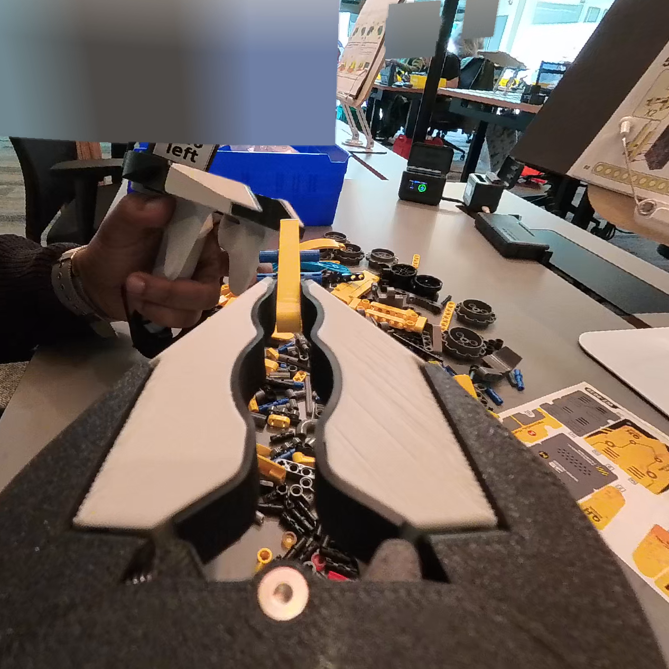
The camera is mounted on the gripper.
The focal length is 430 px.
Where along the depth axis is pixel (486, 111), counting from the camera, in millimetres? 2797 mm
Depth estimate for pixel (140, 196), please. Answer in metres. 0.229 m
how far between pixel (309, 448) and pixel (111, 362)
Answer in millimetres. 177 mm
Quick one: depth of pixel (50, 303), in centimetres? 31.5 cm
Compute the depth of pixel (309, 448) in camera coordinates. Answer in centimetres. 27.5 cm
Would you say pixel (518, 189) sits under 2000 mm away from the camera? No
